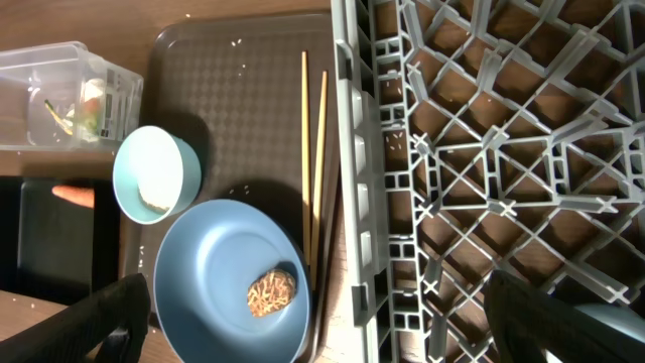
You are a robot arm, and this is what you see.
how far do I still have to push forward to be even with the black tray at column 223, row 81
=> roughly 36.0 cm
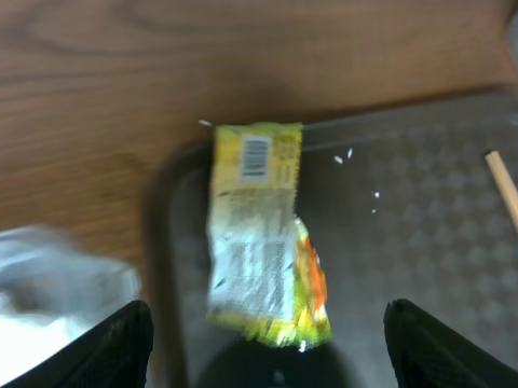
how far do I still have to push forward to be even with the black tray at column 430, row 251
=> roughly 11.9 cm
